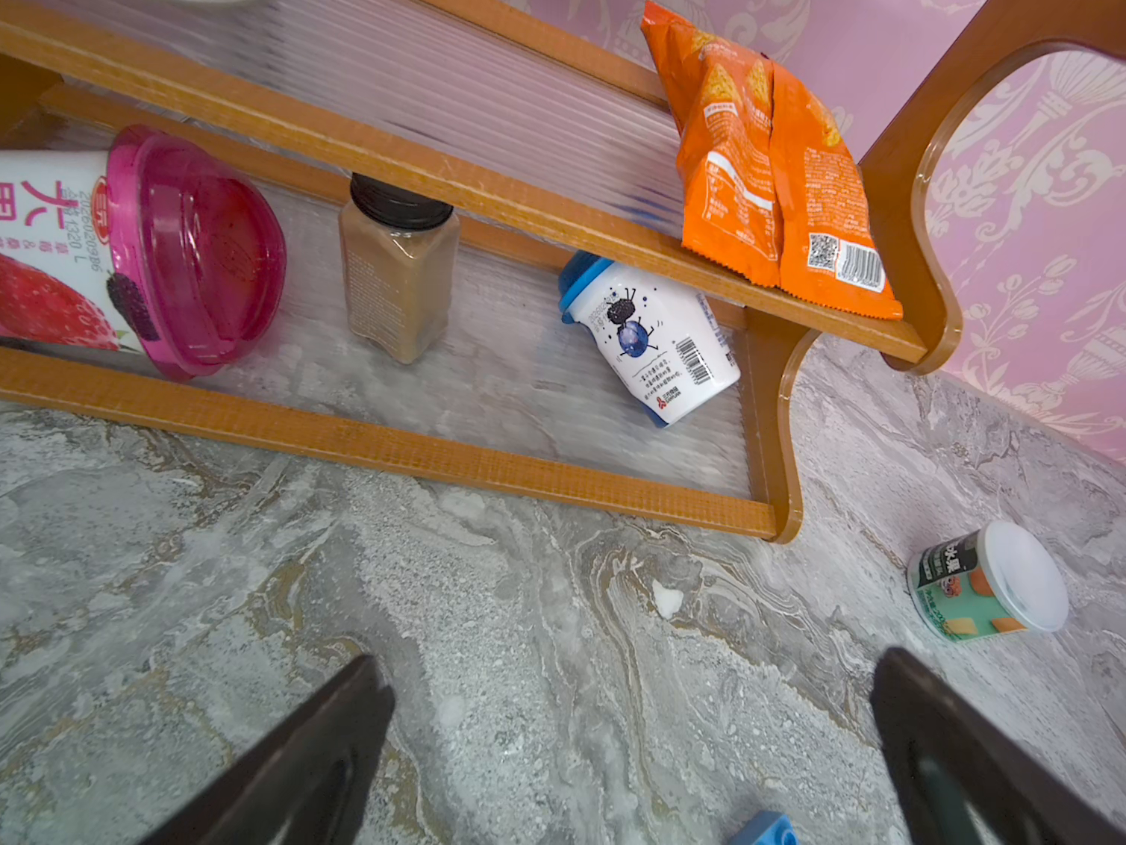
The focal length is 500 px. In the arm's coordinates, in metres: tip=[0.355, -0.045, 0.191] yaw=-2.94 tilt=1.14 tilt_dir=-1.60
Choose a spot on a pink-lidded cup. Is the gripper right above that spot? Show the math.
Pink-lidded cup: at (123, 249)
Going straight down, the gripper lands at: (464, 731)
Offset right in the picture ~ -0.166 m
Offset up in the picture ~ 0.138 m
Picture right, in the arm's axes = (cos(yaw), sin(yaw)) = (cos(-2.94), sin(-2.94)) = (-0.980, -0.200)
Picture up, in the arm's axes = (-sin(yaw), cos(yaw)) = (0.200, -0.980)
Move = offset right * picture right + offset up * picture up = -0.166 * (-0.980, -0.200) + 0.138 * (0.200, -0.980) = (0.190, -0.102) m
Target = tip + move = (0.355, -0.045) + (0.190, -0.102) = (0.545, -0.147) m
Length of the move = sqrt(0.190**2 + (-0.102)**2) = 0.216 m
Lined up (within 0.02 m)? 0.216 >= 0.02, so no
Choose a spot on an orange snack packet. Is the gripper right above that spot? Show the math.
Orange snack packet: at (715, 75)
Going straight down, the gripper lands at: (464, 731)
Offset right in the picture ~ 0.033 m
Offset up in the picture ~ 0.215 m
Picture right, in the arm's axes = (cos(yaw), sin(yaw)) = (cos(-2.94), sin(-2.94)) = (-0.980, -0.200)
Picture up, in the arm's axes = (-sin(yaw), cos(yaw)) = (0.200, -0.980)
Move = offset right * picture right + offset up * picture up = 0.033 * (-0.980, -0.200) + 0.215 * (0.200, -0.980) = (0.011, -0.217) m
Target = tip + move = (0.355, -0.045) + (0.011, -0.217) = (0.366, -0.262) m
Length of the move = sqrt(0.011**2 + (-0.217)**2) = 0.217 m
Lined up (within 0.02 m)? 0.217 >= 0.02, so no
